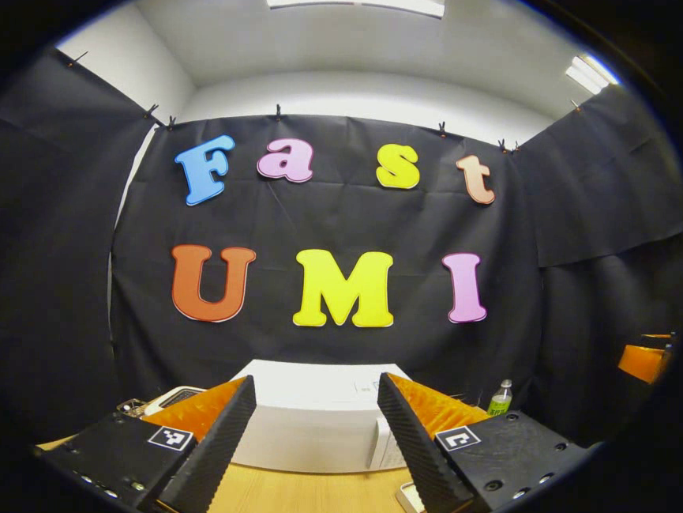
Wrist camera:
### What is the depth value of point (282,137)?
941 millimetres.

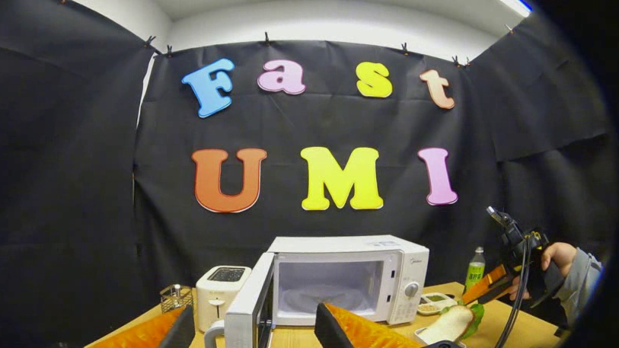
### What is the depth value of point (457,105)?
1090 millimetres.

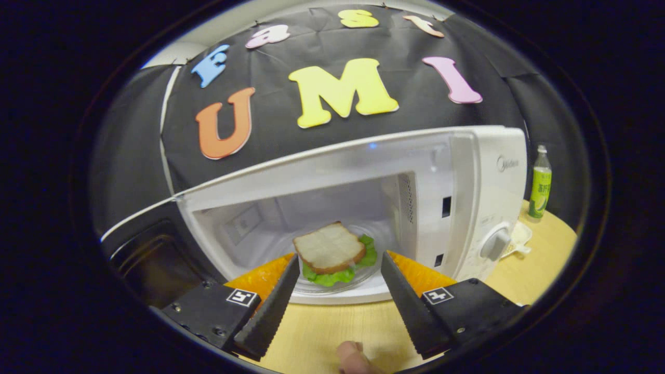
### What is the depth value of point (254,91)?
471 millimetres.

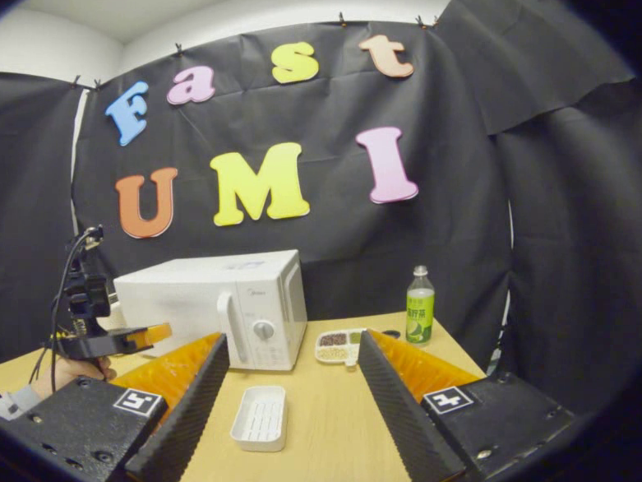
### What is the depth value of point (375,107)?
834 millimetres.

